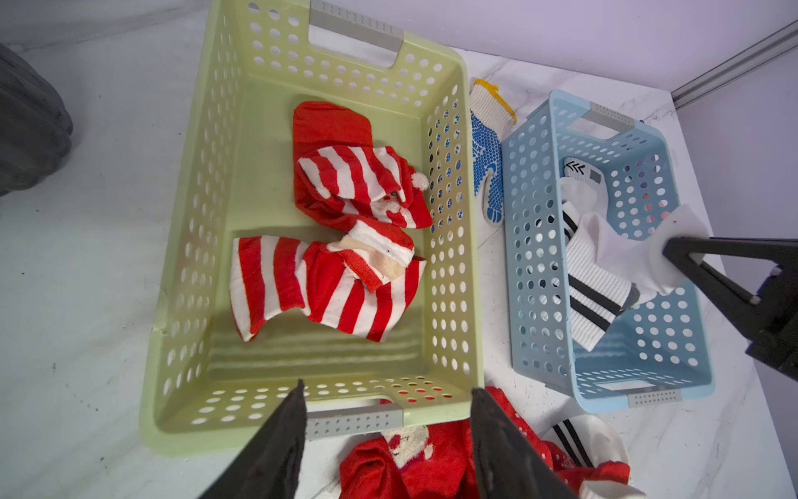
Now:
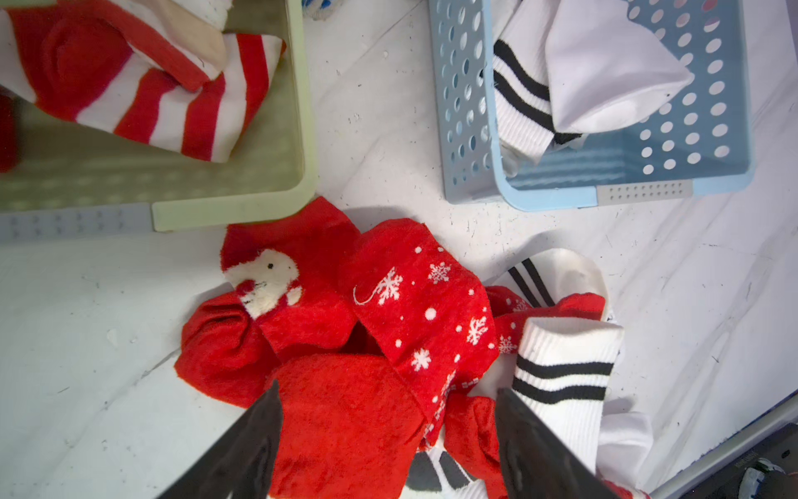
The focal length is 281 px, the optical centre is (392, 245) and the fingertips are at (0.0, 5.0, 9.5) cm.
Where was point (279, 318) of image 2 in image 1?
[415, 468]
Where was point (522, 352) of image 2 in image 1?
out of view
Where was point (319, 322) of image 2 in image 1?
[442, 474]
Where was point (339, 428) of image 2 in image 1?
out of view
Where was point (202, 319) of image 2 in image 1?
[358, 463]
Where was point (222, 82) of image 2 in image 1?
[389, 287]
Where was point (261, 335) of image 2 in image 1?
[400, 481]
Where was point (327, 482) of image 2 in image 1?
out of view
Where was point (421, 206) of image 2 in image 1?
[497, 372]
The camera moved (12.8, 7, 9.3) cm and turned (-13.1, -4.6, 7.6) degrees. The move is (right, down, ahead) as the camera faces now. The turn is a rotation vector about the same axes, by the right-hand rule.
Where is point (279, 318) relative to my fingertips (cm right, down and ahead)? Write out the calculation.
Same point in image 1: (415, 468)
Lens distortion: small
With the camera's turn undone = (415, 468) rotated by (13.1, 4.6, -7.6) degrees = (455, 375)
Shift in x = 455 - 279 = 176 px
Pixels from centre = 455 - 392 = 63 px
Depth = (focal length * move right - pixels from centre * move ahead) / shift = (281 * 12.8 - 63 * 9.3) / 176 = (3596.8 - 585.9) / 176 = 3010.9 / 176 = 17.1 cm
Right of the camera ≈ -6.9 cm
Down from the camera ≈ 4.2 cm
From the fingertips = (right, down, depth) - fingertips = (-6.9, 4.2, 17.1) - (0.0, 5.0, 9.5) = (-6.9, -0.8, 7.6) cm
Between the fingers? no
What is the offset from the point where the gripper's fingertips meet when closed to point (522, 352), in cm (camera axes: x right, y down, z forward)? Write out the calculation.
Same point in image 1: out of view, so can't triangulate
Estimated depth ≈ 18.4 cm
Right of the camera ≈ 8.5 cm
Down from the camera ≈ 6.5 cm
From the fingertips = (right, down, depth) - fingertips = (8.5, 6.5, 18.4) - (0.0, 5.0, 9.5) = (8.5, 1.5, 8.9) cm
Between the fingers? no
